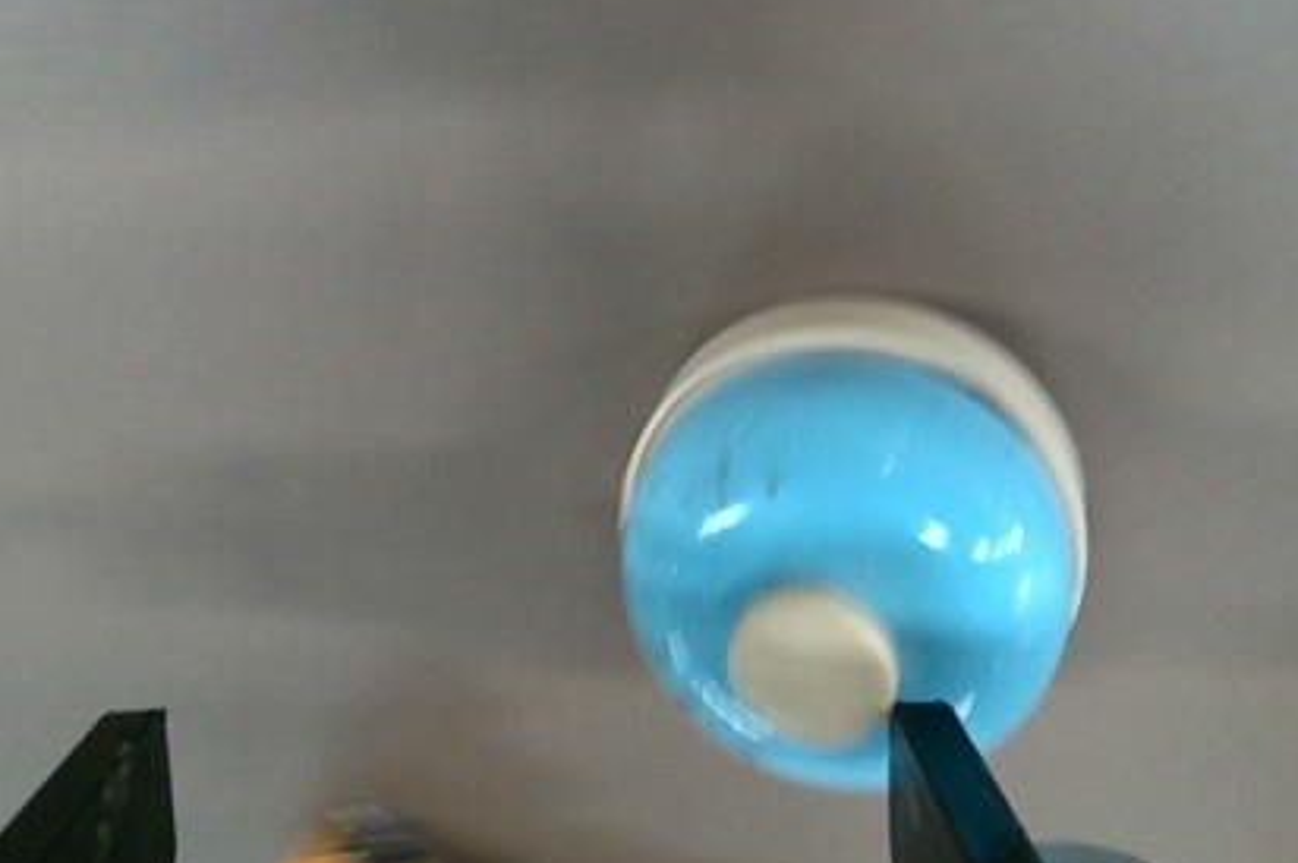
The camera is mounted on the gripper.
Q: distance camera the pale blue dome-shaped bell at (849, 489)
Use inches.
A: 5.7 inches
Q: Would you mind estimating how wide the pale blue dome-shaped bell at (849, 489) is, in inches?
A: 2.3 inches
